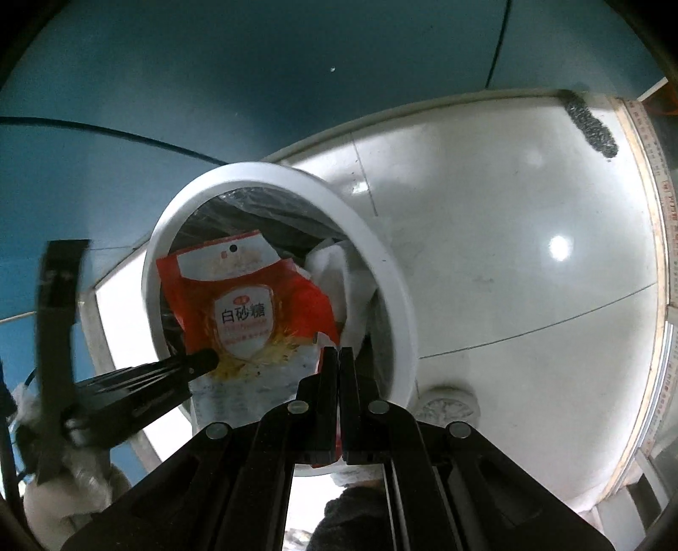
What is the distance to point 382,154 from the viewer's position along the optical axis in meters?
0.355

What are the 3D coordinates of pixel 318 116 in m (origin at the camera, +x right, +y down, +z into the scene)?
(-0.022, -0.194, 0.254)

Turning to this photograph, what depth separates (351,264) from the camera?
0.228m

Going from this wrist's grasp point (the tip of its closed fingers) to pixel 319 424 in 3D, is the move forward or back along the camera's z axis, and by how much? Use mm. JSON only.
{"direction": "back", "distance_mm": 55}

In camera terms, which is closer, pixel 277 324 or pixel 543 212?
pixel 277 324

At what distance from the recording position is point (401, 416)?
0.072 meters

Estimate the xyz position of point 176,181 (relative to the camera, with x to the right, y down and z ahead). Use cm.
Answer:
(-21.6, -14.2, 28.5)

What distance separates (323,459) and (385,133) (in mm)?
406

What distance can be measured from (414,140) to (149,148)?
0.348 metres

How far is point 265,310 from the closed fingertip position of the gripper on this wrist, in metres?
0.061

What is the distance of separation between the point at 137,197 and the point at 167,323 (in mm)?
200

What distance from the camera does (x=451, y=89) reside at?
0.225 m

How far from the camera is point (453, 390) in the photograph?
0.367m

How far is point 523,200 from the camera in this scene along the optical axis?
0.302m

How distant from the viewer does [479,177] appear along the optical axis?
1.046 ft

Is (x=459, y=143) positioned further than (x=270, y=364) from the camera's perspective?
Yes

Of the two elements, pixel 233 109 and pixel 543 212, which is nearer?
pixel 233 109

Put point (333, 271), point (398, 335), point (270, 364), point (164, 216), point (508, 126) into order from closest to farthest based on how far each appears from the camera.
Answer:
point (398, 335), point (270, 364), point (164, 216), point (333, 271), point (508, 126)

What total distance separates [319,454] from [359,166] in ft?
1.259

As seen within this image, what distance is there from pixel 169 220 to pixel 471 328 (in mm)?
399

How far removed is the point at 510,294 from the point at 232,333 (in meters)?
0.367

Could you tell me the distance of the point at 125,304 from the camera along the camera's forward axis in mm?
616

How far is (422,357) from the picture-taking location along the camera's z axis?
383 millimetres

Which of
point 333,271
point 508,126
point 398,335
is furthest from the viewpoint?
point 508,126

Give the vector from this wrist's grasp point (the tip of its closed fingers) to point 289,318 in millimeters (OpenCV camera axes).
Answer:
(-31, -17, 33)

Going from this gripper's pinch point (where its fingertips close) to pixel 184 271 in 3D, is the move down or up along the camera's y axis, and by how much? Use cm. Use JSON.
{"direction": "up", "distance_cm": 4.7}

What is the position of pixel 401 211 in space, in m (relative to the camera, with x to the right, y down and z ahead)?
(0.092, -0.109, 0.363)
